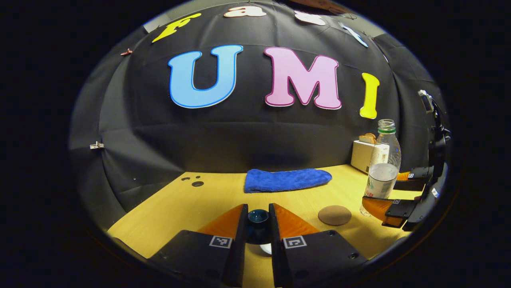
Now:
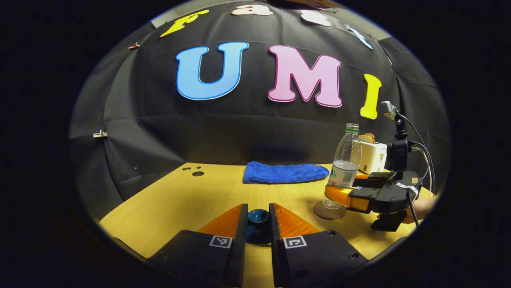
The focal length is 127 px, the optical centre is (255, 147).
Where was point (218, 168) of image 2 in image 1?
[218, 177]
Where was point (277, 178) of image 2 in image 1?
[279, 185]
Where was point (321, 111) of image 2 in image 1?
[321, 114]
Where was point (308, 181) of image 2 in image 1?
[311, 187]
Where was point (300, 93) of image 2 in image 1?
[298, 97]
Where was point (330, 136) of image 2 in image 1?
[330, 139]
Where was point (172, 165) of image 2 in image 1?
[171, 175]
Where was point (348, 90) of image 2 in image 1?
[346, 91]
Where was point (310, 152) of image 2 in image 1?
[311, 157]
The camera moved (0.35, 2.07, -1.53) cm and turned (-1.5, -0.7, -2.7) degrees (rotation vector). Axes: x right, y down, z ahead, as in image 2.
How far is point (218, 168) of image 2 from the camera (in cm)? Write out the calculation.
Same point in image 1: (218, 177)
Lens distortion: too large to triangulate
Estimated depth ≈ 59.0 cm
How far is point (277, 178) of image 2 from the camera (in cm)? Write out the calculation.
Same point in image 1: (279, 185)
Lens distortion: too large to triangulate
Estimated depth ≈ 46.0 cm
